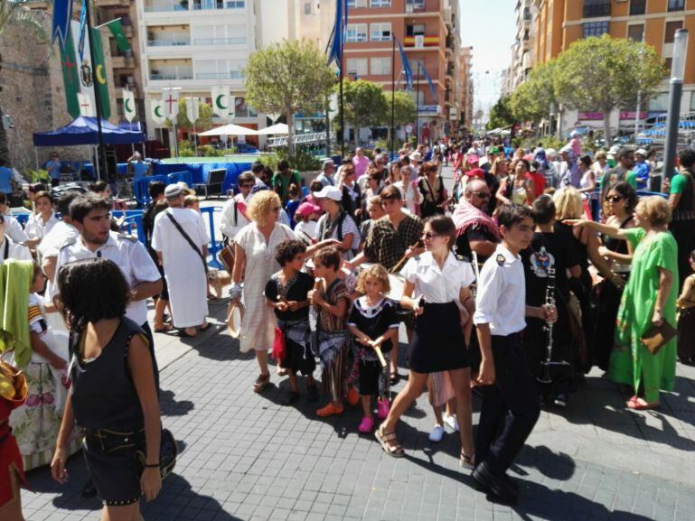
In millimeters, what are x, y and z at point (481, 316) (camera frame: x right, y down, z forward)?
(802, 336, 3353)

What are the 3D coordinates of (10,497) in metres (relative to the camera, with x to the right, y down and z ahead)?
(-1.52, 1.07, 2.53)

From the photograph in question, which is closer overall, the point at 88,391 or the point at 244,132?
the point at 88,391

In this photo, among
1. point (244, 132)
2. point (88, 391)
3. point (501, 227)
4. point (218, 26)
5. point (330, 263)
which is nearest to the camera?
point (88, 391)

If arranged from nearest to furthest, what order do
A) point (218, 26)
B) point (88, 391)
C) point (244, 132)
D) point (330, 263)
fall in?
1. point (88, 391)
2. point (330, 263)
3. point (244, 132)
4. point (218, 26)

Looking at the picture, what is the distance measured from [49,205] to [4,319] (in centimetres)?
395

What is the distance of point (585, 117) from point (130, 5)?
44752mm

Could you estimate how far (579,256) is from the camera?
15.7ft

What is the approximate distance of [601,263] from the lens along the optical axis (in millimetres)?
4858

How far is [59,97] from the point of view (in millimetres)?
30904

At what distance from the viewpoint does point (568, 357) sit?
15.2 ft

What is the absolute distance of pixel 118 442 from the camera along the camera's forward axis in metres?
2.49

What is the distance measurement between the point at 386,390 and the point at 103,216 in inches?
96.0

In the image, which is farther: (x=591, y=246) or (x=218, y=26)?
(x=218, y=26)

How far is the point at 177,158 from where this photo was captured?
90.3 feet

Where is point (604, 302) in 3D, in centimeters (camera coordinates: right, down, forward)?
(235, 38, 512)

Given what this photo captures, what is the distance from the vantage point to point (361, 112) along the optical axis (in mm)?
46687

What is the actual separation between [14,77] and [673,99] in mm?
30102

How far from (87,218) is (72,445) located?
1.67 m

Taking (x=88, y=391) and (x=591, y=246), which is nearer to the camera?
(x=88, y=391)

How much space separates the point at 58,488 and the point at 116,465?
1.68m

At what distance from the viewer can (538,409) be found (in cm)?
341

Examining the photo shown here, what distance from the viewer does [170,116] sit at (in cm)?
2723
